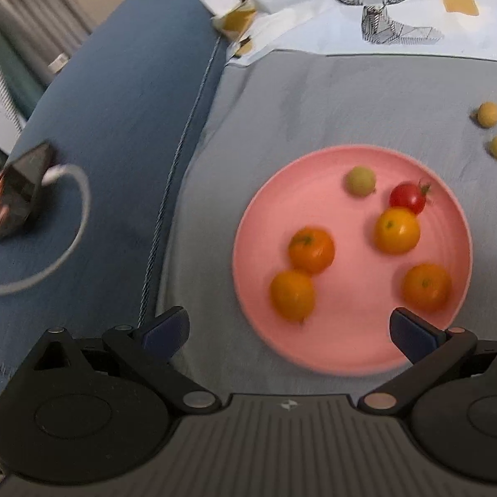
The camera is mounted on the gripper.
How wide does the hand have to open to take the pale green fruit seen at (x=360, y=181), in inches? 1.1 inches.
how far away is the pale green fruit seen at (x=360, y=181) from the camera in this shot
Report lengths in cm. 26.9 centimeters.
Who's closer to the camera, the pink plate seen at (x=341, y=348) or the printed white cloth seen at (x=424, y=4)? The pink plate.
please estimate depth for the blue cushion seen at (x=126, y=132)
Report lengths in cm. 24.4 centimeters.
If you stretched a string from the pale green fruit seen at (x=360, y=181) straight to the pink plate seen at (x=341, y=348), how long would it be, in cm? 14.5 centimeters.
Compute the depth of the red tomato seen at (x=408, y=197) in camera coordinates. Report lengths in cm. 24.5 centimeters.
